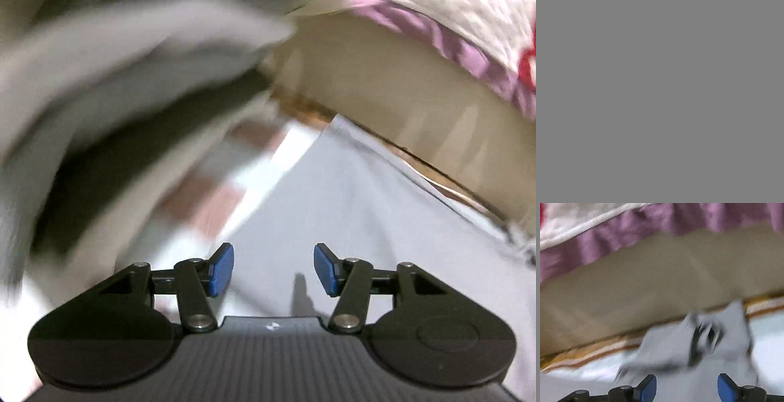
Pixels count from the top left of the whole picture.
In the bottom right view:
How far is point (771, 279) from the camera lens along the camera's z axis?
26.3 cm

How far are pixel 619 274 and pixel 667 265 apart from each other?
79 mm

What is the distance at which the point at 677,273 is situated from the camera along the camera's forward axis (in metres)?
0.295

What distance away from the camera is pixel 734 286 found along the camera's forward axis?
0.289 m

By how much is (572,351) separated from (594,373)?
6.11 inches

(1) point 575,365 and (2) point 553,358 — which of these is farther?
(2) point 553,358

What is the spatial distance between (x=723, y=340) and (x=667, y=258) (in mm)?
134

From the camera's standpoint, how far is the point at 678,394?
22.7 centimetres

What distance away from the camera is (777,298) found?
27.1 centimetres

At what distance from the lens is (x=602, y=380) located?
1.124 feet

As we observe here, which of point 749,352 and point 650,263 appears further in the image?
point 650,263

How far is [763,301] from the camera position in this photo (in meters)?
0.282

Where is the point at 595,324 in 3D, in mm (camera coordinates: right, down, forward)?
(-143, 43, 416)

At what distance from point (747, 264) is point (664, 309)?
0.519 ft

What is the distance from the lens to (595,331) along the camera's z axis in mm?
432

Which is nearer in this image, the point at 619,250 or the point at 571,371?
the point at 619,250

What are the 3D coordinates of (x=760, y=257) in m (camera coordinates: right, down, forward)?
(0.129, -0.064, 0.246)

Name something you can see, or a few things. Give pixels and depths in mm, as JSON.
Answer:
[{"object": "purple frill", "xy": [688, 211], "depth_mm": 212}]
